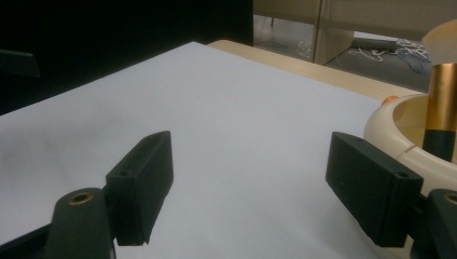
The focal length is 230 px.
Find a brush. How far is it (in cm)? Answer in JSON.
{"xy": [440, 39], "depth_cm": 16.0}
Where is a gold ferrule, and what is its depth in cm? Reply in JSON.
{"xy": [442, 109], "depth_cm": 15.8}
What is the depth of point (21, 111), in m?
0.42
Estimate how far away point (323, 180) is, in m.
0.25
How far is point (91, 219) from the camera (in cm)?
5.5
